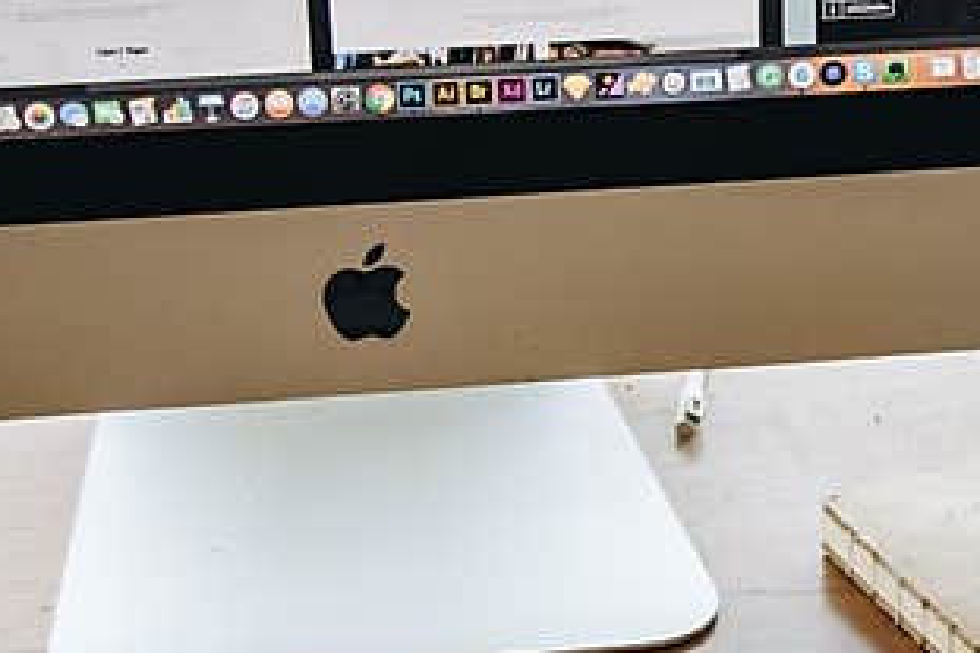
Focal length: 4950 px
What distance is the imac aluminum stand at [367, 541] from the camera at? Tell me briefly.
Maybe 4.6 ft.
